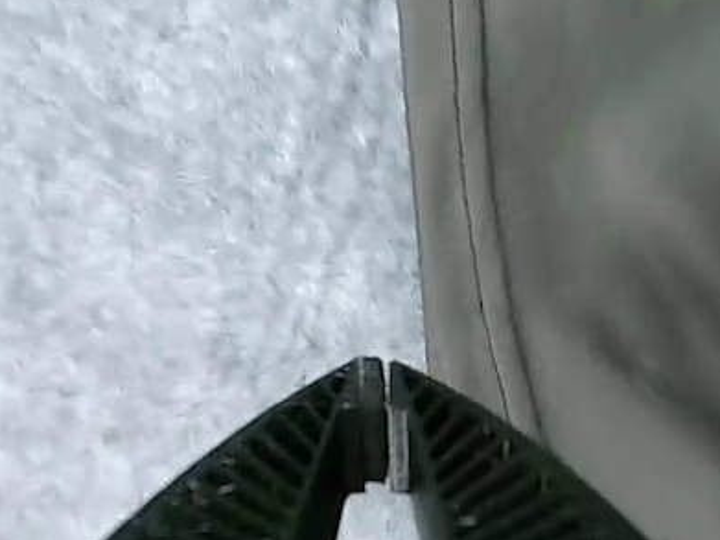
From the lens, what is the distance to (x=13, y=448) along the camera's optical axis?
21.3 cm

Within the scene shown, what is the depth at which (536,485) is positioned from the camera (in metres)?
0.10

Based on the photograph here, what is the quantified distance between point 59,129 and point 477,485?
0.15 metres

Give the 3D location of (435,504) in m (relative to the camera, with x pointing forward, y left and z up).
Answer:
(0.096, -0.009, -0.027)

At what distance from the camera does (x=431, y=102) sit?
0.19m

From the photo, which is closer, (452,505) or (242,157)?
(452,505)

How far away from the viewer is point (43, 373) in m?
0.21

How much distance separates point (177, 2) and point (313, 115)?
0.137 ft

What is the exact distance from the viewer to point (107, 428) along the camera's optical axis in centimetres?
20.9

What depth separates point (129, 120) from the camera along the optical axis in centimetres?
20.3

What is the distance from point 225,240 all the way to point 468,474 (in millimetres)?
114

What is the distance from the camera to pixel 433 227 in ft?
0.63

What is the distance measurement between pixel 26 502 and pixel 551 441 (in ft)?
0.42

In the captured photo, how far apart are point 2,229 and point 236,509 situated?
0.458ft

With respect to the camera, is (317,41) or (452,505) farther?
(317,41)

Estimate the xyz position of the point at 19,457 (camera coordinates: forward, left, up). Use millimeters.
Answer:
(213, 83, -46)

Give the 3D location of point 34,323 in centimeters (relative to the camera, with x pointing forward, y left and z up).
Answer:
(21.0, 7.9, -1.3)

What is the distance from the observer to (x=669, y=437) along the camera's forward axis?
0.19m

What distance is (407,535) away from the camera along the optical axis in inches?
7.76

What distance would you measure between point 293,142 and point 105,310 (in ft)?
0.20
